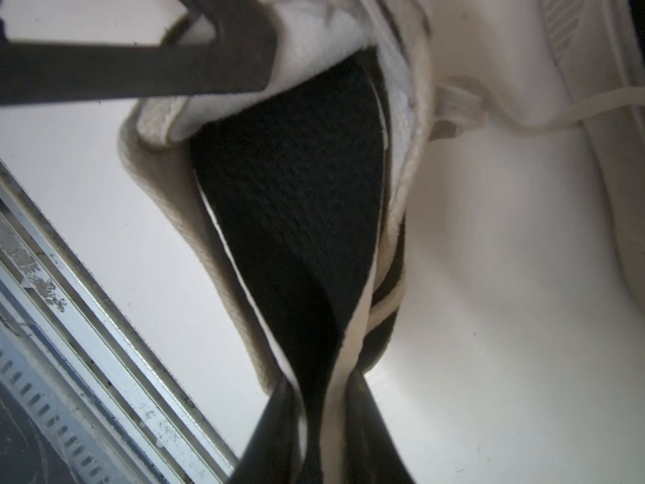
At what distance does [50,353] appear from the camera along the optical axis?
0.209 metres

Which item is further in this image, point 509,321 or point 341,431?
point 509,321

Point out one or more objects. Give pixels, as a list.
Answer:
- black insole (290, 176)

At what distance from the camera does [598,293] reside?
0.163 m

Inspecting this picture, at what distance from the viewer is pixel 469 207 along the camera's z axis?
0.160m

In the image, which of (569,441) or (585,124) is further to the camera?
(569,441)

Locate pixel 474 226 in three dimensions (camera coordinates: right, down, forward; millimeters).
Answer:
(88, -9, 162)

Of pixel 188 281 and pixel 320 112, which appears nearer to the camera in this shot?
pixel 320 112

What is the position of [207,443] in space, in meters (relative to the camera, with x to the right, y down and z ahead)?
(-0.090, 0.146, 0.209)

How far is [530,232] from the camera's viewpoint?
0.160 meters

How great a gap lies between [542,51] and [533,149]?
45mm

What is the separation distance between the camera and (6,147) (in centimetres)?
18.2

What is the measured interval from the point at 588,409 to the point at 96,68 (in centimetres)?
27.6

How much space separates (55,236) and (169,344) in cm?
11.2

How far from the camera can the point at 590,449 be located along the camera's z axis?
0.591ft

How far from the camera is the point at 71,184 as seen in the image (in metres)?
0.182

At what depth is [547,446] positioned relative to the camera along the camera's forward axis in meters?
0.182

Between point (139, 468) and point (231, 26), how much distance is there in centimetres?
30.0
